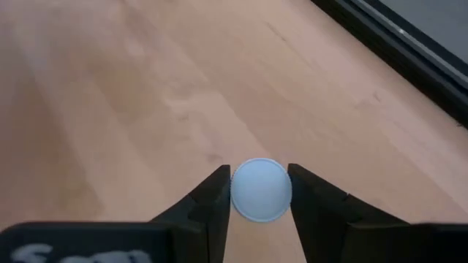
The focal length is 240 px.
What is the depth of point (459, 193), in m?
0.18
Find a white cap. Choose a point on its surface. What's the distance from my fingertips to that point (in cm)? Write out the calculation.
Where the fingertips would meet: pixel (257, 172), depth ≈ 10.9 cm
White cap: pixel (260, 182), depth ≈ 8.9 cm
Forward = object depth − fingertip depth = 8.9 − 10.9 = -2.0 cm
Right of the fingertips ≈ -0.1 cm
Down from the fingertips ≈ 0.0 cm
Distance = √(forward² + right² + down²) = √((-2.0)² + (-0.1)² + 0.0²) = 2.0 cm
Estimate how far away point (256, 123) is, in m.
0.21
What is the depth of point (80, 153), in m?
0.21
